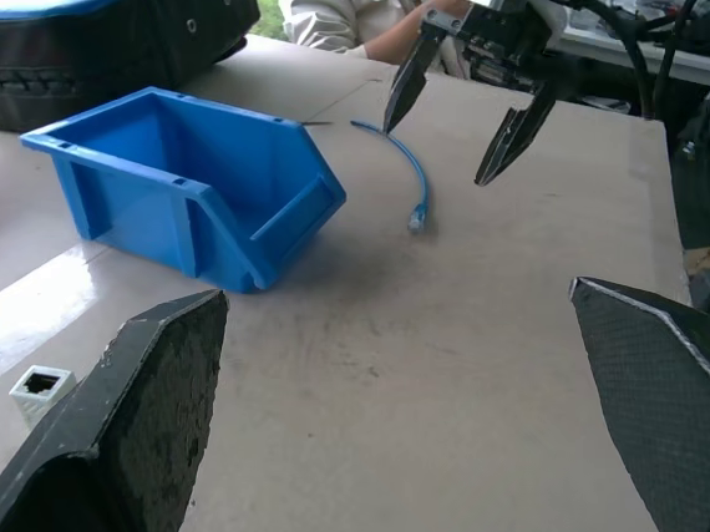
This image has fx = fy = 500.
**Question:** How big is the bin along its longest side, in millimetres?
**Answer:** 187 mm

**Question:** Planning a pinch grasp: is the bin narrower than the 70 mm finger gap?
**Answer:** no

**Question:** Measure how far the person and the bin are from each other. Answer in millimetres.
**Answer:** 934 mm

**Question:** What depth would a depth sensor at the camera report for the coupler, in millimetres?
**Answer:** 211 mm

